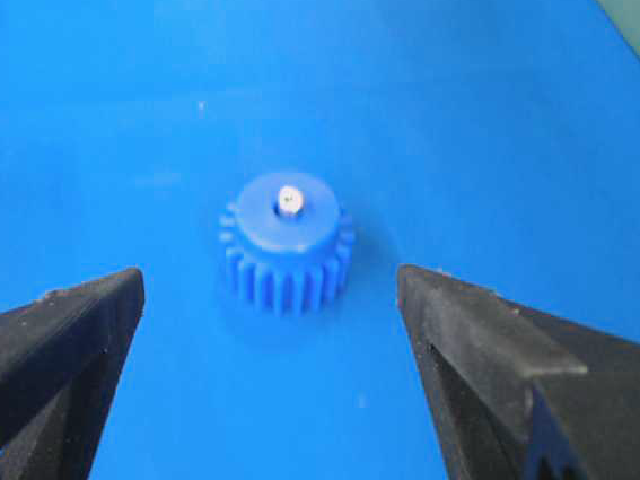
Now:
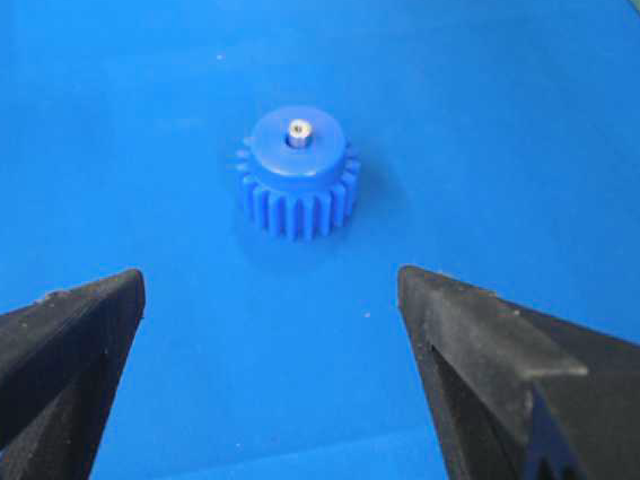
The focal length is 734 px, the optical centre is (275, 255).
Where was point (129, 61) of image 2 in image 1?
[105, 111]
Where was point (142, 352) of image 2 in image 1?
[113, 446]
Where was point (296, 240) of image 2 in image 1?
[283, 316]
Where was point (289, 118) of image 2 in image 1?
[279, 186]
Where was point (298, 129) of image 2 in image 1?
[289, 199]
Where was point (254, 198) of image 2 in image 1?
[239, 270]
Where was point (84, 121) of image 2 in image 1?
[55, 177]
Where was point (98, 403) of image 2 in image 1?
on the gripper
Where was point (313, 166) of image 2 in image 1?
[304, 239]
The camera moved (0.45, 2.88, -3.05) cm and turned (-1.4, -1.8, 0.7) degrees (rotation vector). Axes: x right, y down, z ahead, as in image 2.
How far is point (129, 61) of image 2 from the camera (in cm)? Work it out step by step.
Match in image 1: (105, 111)
Lens distortion: small
With the camera's turn undone = (105, 111) rotated by (1.4, 1.8, -0.7) degrees = (126, 95)
Parallax in y = 95 - 61 = 34 px
Pixels from centre = 95 - 255 = -160 px
Depth = (focal length × move down - pixels from centre × move ahead) / parallax = (734 × 2.88 - (-160) × (-3.05)) / 34 = (2113.92 - 488) / 34 = 1625.92 / 34 = 47.8 cm
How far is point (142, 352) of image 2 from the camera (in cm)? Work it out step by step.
Match in image 1: (113, 446)
Lens distortion: small
With the camera's turn undone = (113, 446) rotated by (1.4, 1.8, -0.7) degrees = (140, 428)
Parallax in y = 428 - 352 = 76 px
Pixels from centre = 428 - 255 = 173 px
Depth = (focal length × move down - pixels from centre × move ahead) / parallax = (734 × 2.88 - 173 × (-3.05)) / 76 = (2113.92 - (-527.65)) / 76 = 2641.57 / 76 = 34.8 cm
